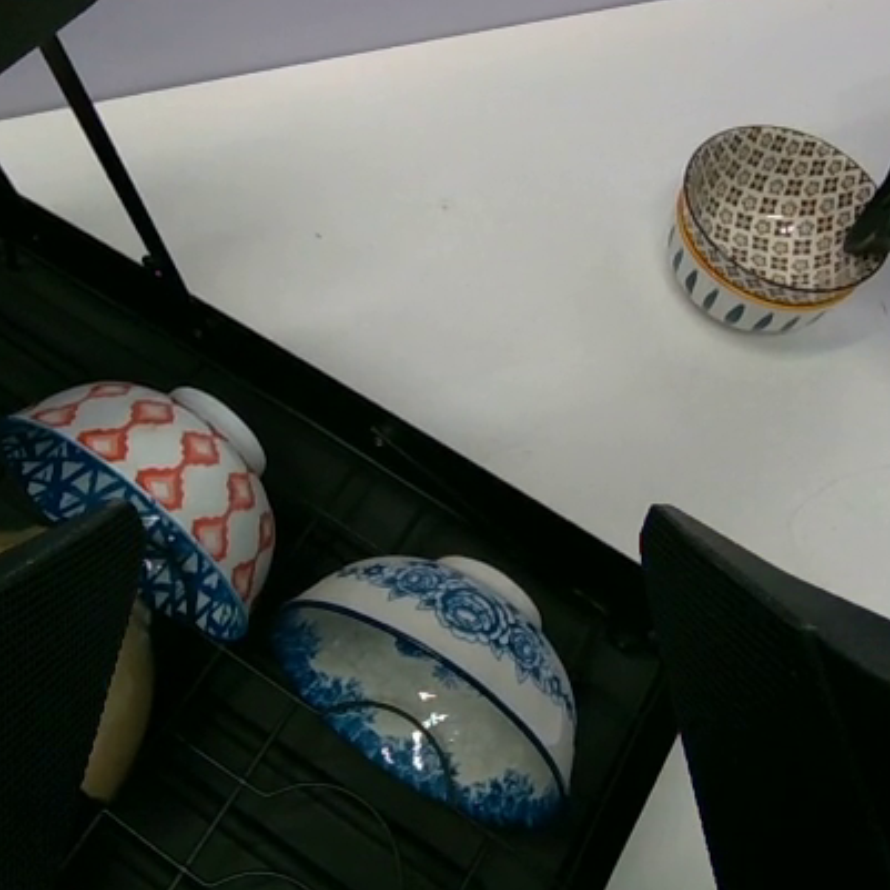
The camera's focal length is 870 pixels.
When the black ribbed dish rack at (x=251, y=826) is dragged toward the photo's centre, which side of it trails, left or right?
left
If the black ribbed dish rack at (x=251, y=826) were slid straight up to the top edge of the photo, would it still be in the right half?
no
